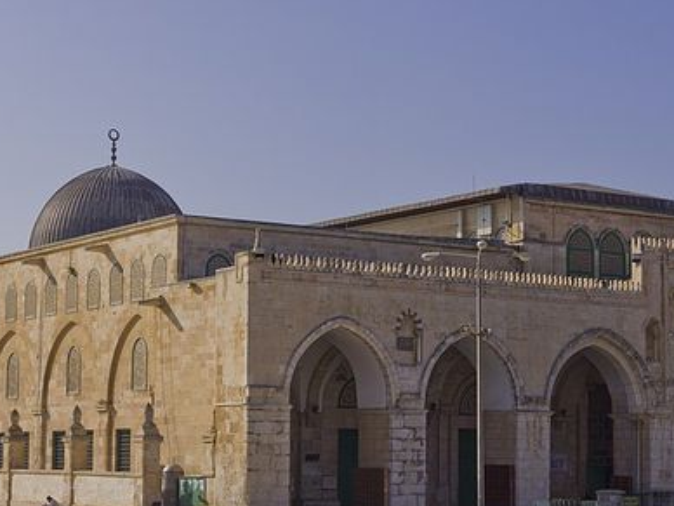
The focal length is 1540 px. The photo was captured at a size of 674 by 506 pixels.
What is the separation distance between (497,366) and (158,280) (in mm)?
9857

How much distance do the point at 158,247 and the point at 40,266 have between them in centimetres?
809

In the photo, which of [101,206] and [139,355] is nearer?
[139,355]

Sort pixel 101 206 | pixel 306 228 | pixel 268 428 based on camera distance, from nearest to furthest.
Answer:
pixel 268 428
pixel 306 228
pixel 101 206

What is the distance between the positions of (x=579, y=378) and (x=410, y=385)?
10.2m

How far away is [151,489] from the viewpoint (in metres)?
38.9

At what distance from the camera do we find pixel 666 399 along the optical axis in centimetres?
4477

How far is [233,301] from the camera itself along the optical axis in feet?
127

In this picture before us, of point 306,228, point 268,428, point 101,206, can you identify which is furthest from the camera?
point 101,206

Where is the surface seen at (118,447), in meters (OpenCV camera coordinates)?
(-6.49, 5.79, 45.87)

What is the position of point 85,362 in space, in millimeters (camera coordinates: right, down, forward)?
(-7705, 3363, 47471)

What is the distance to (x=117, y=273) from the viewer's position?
1822 inches

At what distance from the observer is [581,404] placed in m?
48.7

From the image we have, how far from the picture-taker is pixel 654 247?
1776 inches

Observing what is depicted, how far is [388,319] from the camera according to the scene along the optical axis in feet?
131

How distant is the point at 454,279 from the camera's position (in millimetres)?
40945

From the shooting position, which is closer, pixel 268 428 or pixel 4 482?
pixel 268 428

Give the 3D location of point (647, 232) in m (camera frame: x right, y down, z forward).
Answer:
(10.23, -0.69, 50.78)

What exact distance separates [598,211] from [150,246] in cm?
1469

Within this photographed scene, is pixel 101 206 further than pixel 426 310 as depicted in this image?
Yes

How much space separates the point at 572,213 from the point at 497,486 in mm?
10432

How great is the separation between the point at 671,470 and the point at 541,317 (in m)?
6.53

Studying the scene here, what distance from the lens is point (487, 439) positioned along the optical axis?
42888mm
